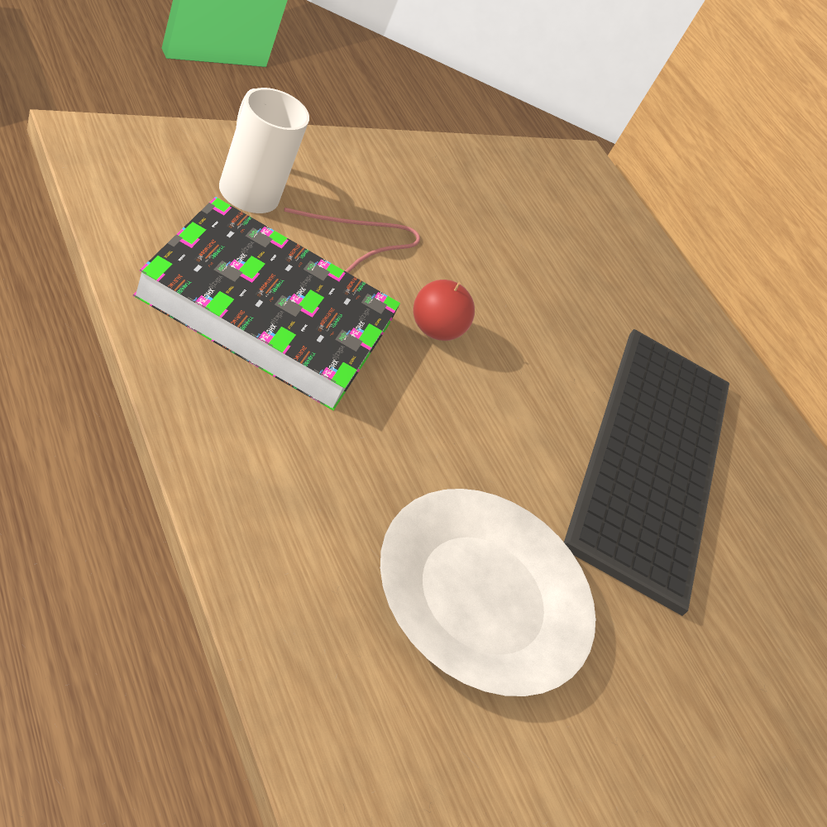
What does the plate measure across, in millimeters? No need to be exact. 200 mm
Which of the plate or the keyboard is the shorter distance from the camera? The plate
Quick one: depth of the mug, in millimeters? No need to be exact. 1067 mm
